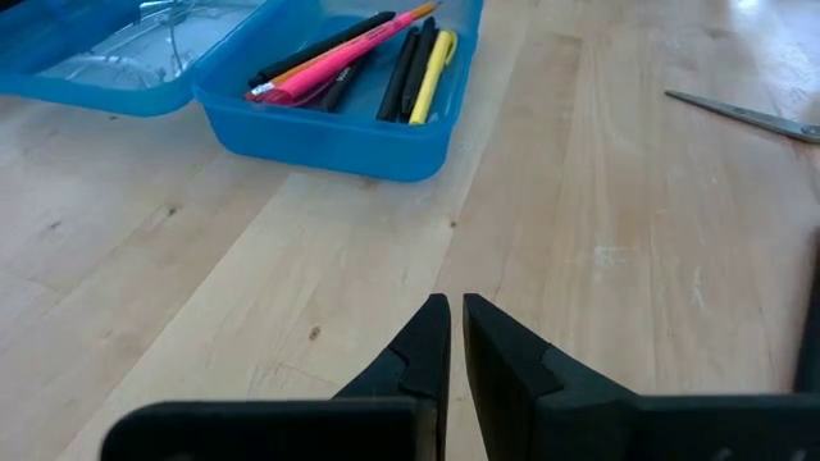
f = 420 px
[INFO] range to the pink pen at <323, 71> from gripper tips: 0.200 m.
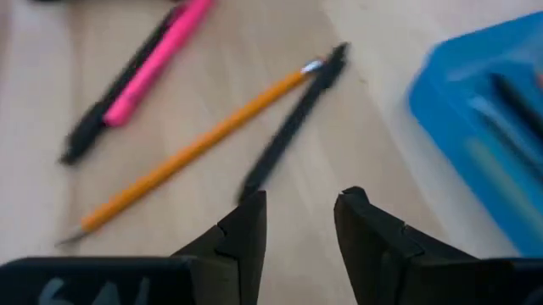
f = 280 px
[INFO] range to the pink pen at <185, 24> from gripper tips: 0.163 m.
